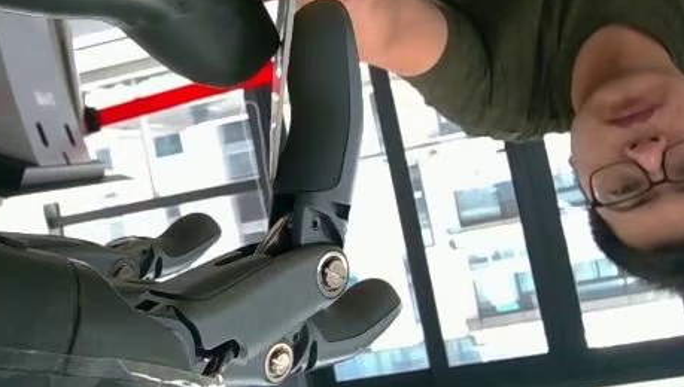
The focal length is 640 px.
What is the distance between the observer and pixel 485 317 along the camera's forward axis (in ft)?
10.594

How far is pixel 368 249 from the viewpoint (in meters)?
3.396

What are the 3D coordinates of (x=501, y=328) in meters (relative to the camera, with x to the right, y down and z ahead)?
(0.750, 0.636, 3.217)

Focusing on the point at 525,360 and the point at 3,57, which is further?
the point at 525,360

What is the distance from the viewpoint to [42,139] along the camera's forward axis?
1.102 metres

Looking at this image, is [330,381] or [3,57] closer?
[3,57]

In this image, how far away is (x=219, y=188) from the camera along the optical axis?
11.543ft

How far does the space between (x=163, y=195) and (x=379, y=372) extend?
1.491m

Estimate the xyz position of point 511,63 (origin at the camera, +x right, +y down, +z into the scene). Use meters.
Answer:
(0.214, -0.167, 0.828)

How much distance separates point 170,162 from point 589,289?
7.341 feet

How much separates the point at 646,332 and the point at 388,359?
1.179m

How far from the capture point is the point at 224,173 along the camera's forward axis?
3.531 m

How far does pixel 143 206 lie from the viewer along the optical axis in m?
3.572

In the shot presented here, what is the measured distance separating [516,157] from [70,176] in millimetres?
2485

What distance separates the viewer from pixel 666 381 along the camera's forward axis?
3.099 metres

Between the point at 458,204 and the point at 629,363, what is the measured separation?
1030 millimetres

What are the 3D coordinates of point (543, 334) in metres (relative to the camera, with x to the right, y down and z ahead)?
(0.930, 0.651, 3.172)

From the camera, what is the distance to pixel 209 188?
352.4 centimetres

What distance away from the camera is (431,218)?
3298mm

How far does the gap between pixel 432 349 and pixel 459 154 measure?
3.167 feet
